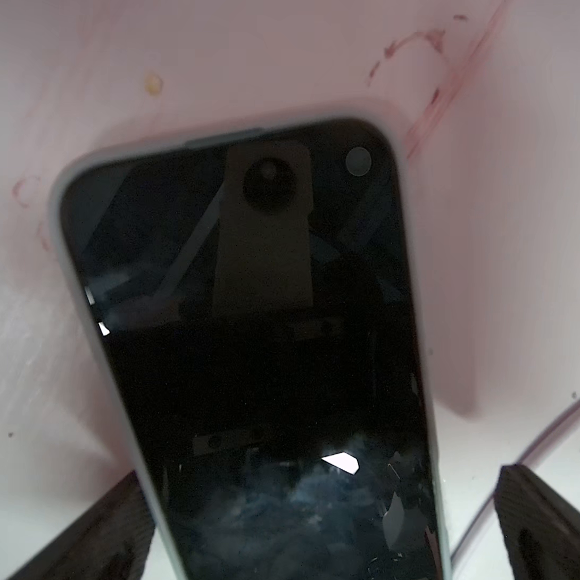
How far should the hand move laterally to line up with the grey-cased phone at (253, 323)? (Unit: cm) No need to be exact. left by 2 cm
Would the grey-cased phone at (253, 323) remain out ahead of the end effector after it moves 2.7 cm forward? no
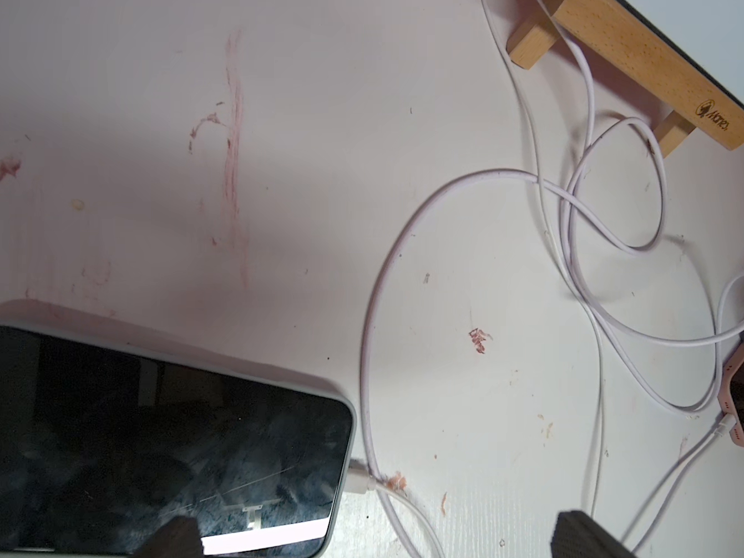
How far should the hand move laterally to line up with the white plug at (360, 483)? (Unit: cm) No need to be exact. left by 1 cm
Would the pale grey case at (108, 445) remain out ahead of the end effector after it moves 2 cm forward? yes
